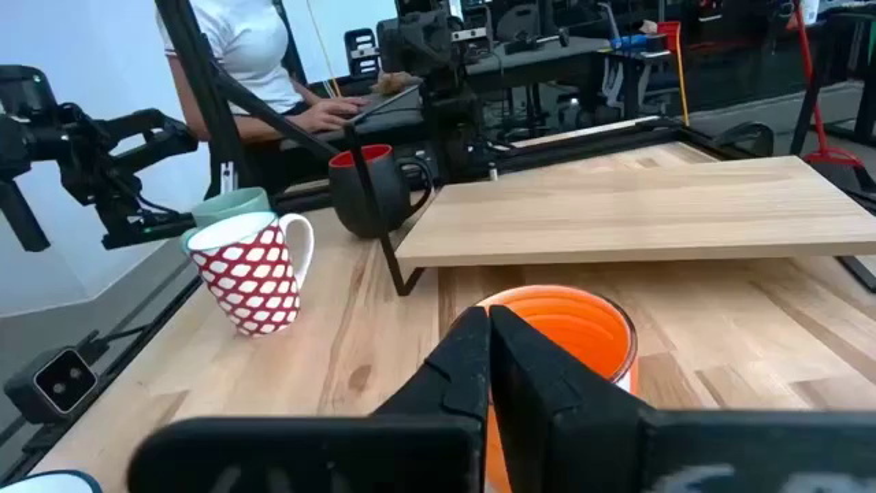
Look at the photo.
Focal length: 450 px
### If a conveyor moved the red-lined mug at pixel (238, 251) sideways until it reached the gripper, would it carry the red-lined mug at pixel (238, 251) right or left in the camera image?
right

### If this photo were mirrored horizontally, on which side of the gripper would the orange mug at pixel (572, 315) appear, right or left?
left

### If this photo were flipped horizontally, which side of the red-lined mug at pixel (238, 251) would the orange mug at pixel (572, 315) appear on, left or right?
left

